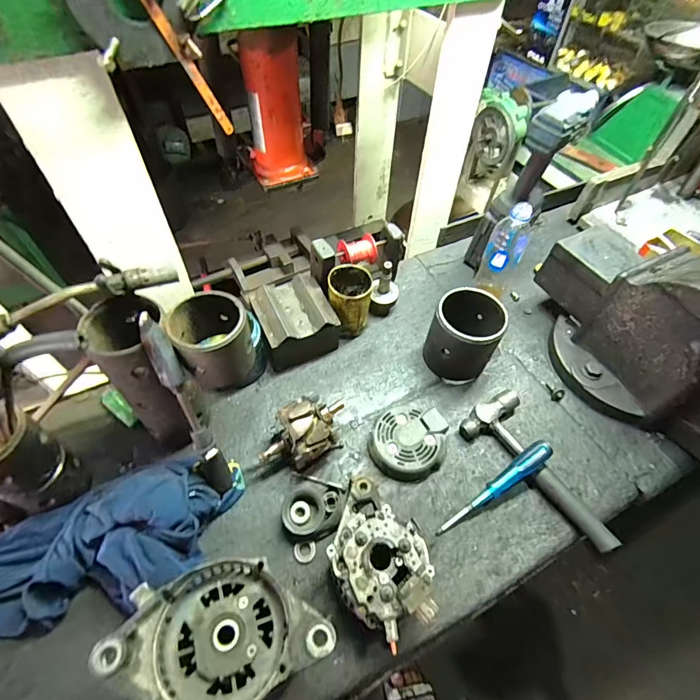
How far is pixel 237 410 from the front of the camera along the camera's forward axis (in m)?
0.636

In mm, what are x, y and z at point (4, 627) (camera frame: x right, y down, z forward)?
(-396, 318, 457)

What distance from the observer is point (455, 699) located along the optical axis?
1065 millimetres

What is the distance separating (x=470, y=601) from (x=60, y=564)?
490mm

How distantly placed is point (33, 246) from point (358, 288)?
1.662 meters

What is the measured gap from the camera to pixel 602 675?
1113mm

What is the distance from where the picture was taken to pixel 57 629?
1.528 ft

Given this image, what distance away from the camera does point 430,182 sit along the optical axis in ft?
2.923

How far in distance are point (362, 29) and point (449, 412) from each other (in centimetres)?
85.1

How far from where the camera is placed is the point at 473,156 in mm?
1095

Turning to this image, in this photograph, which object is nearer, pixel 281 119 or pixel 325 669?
pixel 325 669

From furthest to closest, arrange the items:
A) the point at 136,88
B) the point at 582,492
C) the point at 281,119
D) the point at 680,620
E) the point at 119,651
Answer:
the point at 136,88
the point at 680,620
the point at 281,119
the point at 582,492
the point at 119,651

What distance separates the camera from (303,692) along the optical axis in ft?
1.457

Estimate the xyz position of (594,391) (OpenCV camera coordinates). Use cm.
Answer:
(39.8, 6.8, 65.0)

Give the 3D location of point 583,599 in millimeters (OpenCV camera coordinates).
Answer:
(701, 751, 1201)

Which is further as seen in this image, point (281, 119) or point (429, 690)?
point (429, 690)

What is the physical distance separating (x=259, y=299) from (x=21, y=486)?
0.387 meters

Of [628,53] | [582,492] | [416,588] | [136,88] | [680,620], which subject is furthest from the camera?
[136,88]

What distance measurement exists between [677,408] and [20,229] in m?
2.156

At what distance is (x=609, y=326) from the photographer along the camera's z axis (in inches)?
24.86

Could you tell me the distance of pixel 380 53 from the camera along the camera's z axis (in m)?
0.934

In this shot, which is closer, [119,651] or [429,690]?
[119,651]

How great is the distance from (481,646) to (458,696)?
0.135 m
